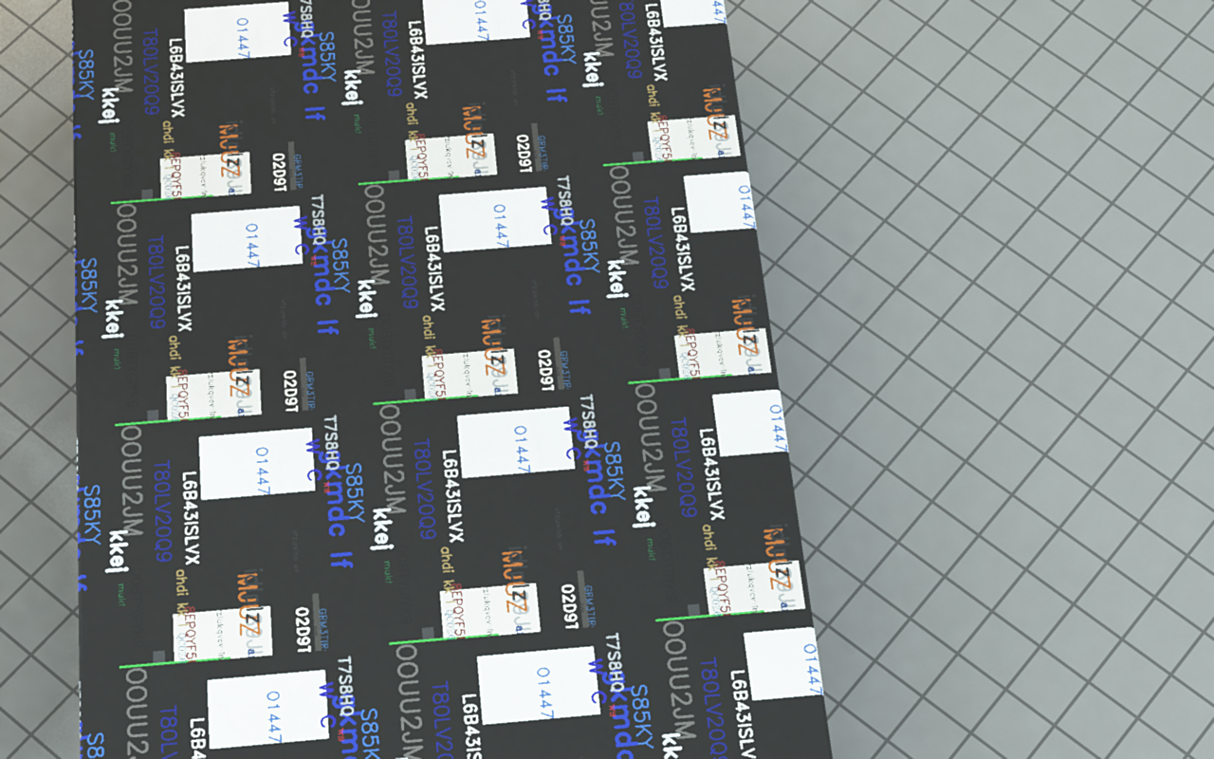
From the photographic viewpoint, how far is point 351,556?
0.565 m

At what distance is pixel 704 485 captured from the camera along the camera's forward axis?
57.4 centimetres

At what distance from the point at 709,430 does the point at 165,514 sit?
119mm

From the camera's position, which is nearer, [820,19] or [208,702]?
[208,702]

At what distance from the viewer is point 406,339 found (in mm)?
589

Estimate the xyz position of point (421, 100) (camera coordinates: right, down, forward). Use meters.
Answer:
(-0.043, -0.065, 0.617)

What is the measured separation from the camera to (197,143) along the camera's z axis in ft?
2.004

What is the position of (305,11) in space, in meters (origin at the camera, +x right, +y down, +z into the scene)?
(-0.071, -0.087, 0.628)

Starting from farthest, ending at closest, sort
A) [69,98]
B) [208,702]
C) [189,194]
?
[69,98] → [189,194] → [208,702]

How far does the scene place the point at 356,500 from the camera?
1.873 ft

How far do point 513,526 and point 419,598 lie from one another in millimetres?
26

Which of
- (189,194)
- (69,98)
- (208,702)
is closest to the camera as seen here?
(208,702)

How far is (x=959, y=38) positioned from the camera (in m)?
0.703

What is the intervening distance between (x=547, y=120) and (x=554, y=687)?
0.457 feet

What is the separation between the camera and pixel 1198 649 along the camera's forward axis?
0.626m

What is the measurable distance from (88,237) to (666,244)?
13.1 cm

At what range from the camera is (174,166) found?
608 mm

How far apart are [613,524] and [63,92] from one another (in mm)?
215

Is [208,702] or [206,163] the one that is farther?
[206,163]

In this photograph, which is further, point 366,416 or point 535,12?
point 535,12

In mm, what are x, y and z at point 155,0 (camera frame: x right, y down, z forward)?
(-107, -90, 629)

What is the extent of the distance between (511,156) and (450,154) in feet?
0.046

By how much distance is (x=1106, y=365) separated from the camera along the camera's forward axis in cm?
65.9
